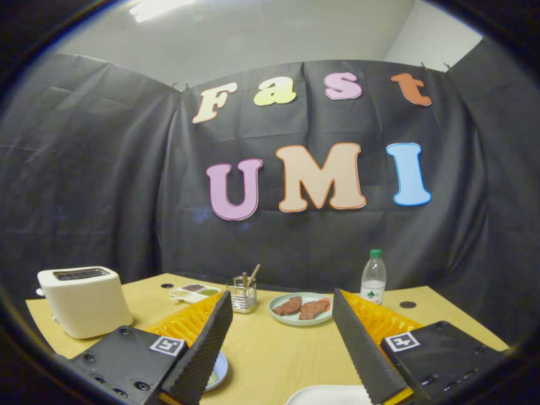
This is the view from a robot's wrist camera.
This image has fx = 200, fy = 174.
pixel 360,211 camera distance: 78.1cm
pixel 281,199 distance from pixel 153,284: 70.9cm
pixel 412,172 range from camera: 71.3cm
pixel 153,284 depth value: 68.9cm
pixel 228,343 camera distance: 35.8cm
estimated depth of pixel 401,213: 71.9cm
distance from camera to pixel 207,223: 100.0cm
